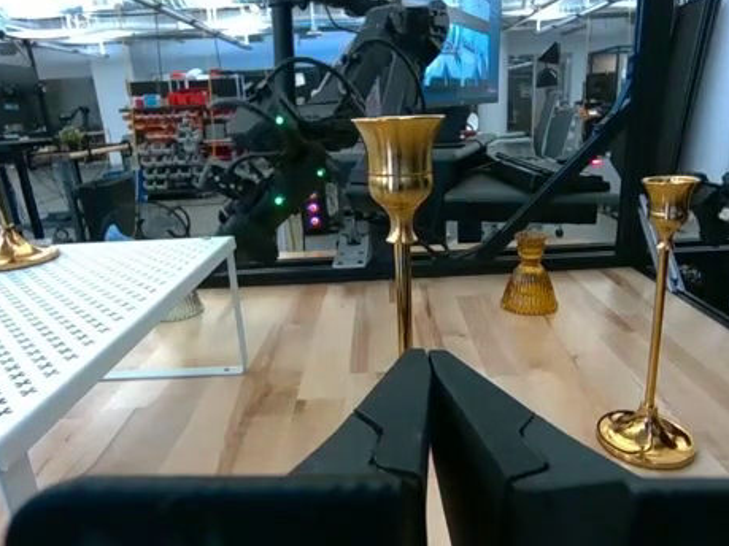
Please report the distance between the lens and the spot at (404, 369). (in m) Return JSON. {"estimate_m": 0.094}
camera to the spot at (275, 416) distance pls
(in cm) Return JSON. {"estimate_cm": 45.9}
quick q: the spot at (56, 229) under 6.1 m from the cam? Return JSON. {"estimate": true}
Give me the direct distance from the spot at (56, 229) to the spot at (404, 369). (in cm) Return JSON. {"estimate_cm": 378.2}
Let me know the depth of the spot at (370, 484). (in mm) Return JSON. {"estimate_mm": 35}
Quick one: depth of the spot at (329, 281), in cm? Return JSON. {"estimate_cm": 79.5}
